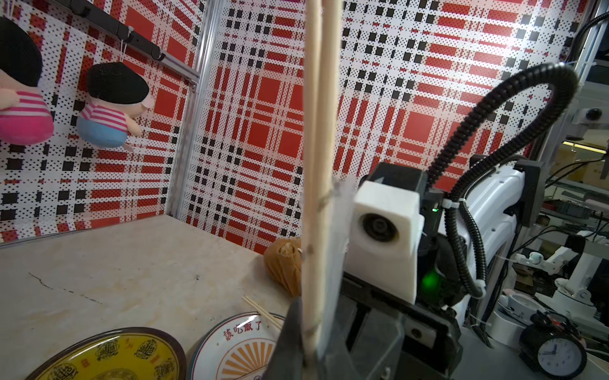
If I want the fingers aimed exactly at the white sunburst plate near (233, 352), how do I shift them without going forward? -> 4.4 inches left, then 10.5 inches down.
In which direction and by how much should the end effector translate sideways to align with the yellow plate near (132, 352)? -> 9.2 inches left.
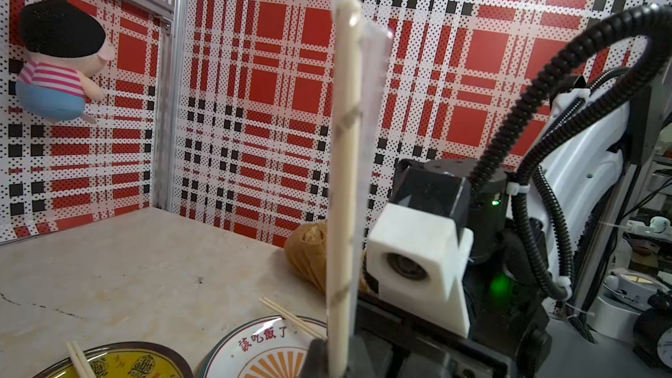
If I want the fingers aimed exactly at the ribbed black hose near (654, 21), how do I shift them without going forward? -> 4.7 inches right, then 3.6 inches up.
